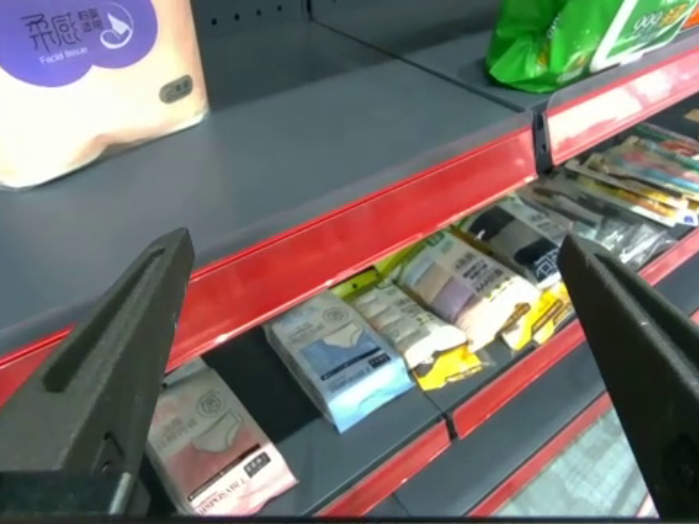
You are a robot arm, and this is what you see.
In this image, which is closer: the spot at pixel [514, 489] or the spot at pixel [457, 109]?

spot at pixel [457, 109]

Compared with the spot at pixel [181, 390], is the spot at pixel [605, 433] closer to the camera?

Nope

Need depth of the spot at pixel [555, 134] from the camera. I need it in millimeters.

362

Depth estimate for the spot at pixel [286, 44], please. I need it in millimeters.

482

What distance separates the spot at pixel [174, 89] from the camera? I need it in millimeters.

316

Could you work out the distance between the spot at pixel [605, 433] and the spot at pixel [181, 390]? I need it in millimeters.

1009

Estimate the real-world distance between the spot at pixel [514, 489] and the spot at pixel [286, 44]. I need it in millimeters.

938

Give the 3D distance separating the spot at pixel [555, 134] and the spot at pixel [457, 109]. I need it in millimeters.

76

